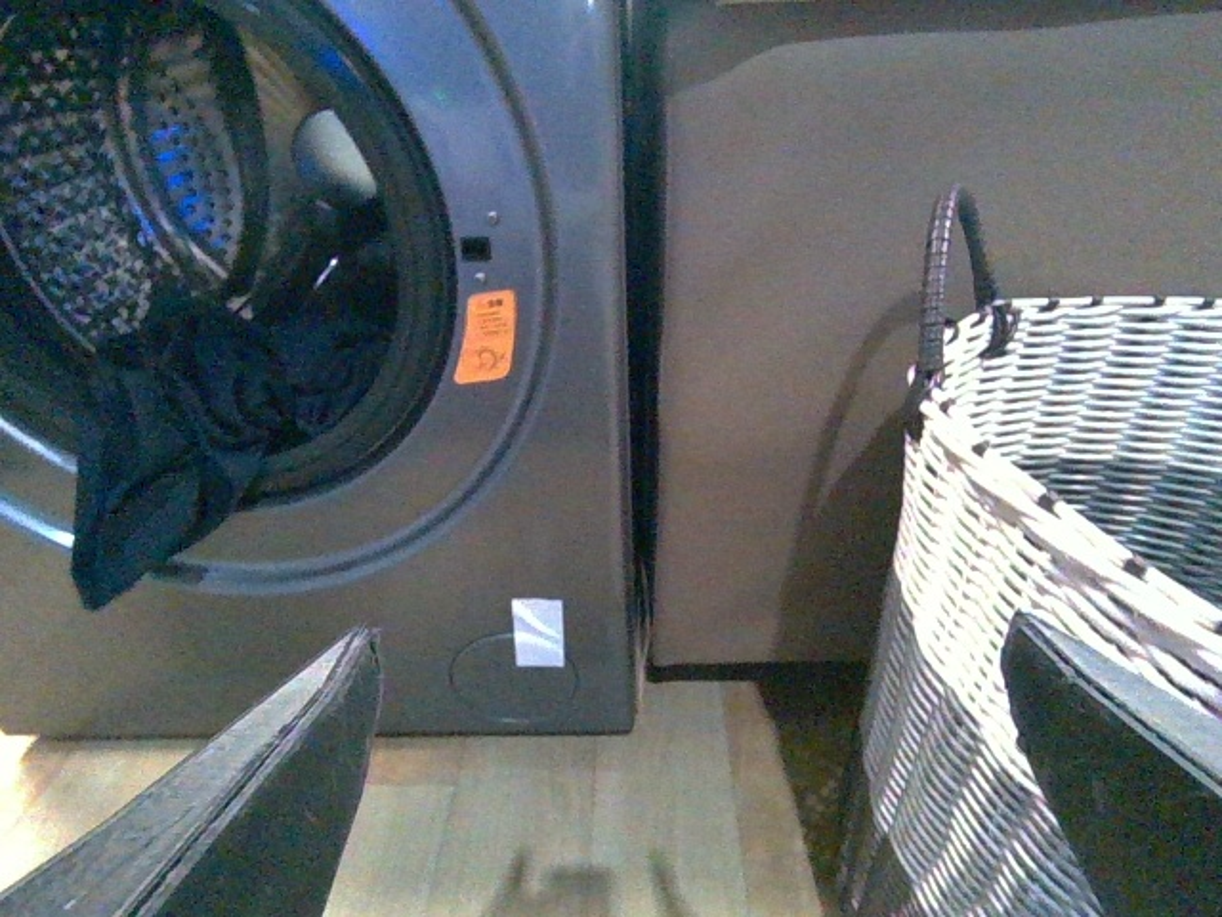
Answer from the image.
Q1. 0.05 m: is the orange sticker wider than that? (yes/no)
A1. No

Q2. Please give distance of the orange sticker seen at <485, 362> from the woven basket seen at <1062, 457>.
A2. Around 0.331 m.

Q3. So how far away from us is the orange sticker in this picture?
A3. I'd say 0.411 m.

